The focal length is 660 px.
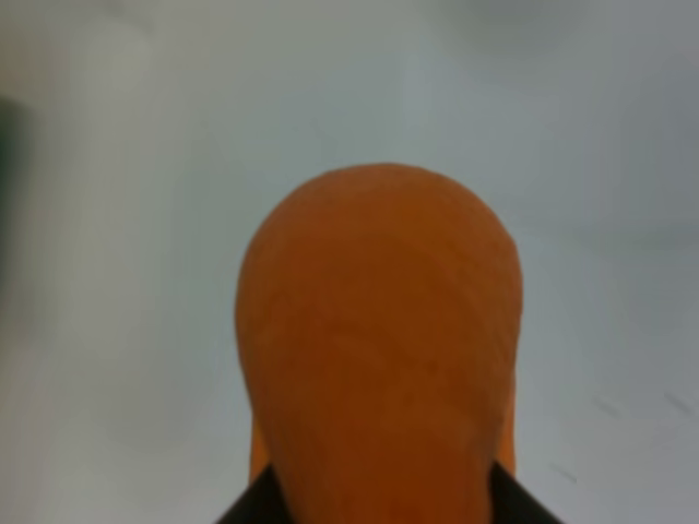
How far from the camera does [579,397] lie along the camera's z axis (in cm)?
28.2

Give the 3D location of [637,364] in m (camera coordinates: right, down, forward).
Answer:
(0.118, 0.042, 0.277)

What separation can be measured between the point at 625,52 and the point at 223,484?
262mm

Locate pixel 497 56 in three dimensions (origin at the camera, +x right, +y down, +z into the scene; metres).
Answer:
(0.061, -0.087, 0.282)

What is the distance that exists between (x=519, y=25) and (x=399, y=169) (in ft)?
0.25

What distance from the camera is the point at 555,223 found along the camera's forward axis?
282 millimetres

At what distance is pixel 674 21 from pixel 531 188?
0.08 m

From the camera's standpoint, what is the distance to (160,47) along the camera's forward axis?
31.5 centimetres

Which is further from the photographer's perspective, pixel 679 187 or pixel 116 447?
pixel 116 447

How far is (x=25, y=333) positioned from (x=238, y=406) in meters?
0.12

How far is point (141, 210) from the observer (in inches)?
12.75

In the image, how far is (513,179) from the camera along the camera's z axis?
11.20 inches

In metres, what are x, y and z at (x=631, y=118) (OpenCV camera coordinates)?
(0.114, -0.059, 0.273)

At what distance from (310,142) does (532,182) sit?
3.91 inches

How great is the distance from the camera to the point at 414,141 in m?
0.29

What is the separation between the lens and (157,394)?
0.33 meters

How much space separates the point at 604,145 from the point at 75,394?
276mm

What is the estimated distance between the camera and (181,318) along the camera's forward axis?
12.72 inches

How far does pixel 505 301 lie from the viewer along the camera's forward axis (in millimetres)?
285

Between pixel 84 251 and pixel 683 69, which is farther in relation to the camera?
pixel 84 251

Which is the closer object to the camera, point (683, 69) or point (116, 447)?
point (683, 69)
